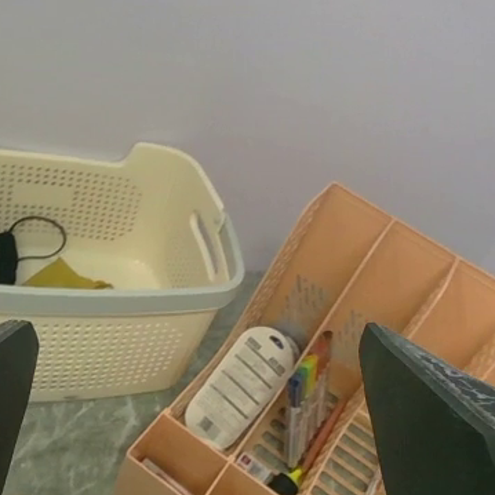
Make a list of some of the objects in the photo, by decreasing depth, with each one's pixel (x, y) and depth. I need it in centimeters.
- yellow cloth: [58, 273]; 80.0 cm
- pen: [323, 346]; 66.9 cm
- pen: [294, 386]; 63.0 cm

